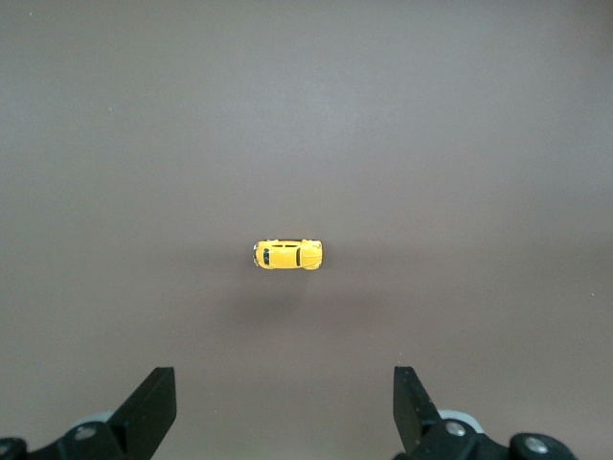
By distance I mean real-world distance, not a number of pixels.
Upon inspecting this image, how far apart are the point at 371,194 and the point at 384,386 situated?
1.119ft

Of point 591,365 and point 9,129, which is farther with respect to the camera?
point 591,365

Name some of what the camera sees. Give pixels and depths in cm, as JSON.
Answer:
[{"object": "yellow beetle car", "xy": [288, 255], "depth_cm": 57.5}]

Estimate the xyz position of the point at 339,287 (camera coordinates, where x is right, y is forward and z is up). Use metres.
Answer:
(0.050, 0.623, -0.088)

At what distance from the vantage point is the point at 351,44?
0.555 metres

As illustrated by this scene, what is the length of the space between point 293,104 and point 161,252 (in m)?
0.320

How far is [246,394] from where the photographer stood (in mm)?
656

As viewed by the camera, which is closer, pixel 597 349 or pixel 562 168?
pixel 562 168

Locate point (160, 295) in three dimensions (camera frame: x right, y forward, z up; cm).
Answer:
(-25.1, 62.3, -10.3)

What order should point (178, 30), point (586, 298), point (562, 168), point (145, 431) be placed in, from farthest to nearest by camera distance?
point (586, 298) → point (562, 168) → point (178, 30) → point (145, 431)

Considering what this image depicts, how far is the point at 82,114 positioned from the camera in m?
0.571

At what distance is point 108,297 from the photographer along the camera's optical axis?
623mm

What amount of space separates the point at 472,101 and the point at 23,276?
0.783 meters

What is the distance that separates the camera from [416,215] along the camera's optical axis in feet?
1.974

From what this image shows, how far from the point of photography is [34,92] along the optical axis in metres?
0.565

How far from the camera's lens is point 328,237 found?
608 millimetres

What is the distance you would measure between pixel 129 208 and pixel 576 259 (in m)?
0.742

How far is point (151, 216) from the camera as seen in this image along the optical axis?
59.9 centimetres
